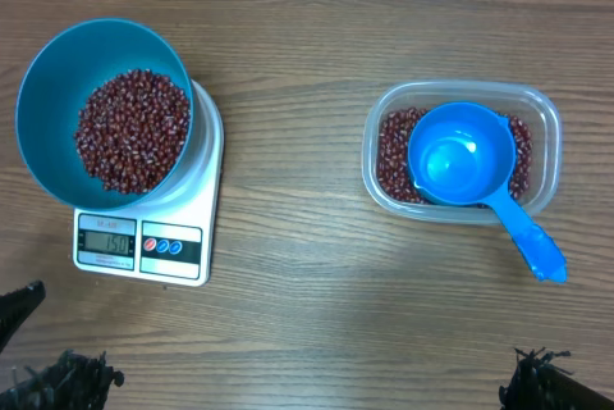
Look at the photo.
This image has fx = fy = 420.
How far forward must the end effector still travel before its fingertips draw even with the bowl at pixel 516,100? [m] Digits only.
0.297
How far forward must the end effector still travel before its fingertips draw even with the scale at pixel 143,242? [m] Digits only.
0.317
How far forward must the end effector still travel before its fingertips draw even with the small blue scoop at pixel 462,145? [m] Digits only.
0.316
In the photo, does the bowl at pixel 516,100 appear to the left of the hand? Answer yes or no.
no
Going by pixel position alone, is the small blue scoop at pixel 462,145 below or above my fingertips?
above
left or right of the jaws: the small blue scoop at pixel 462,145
right
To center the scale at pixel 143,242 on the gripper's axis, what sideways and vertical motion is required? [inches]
left 7.0 / down 4.9
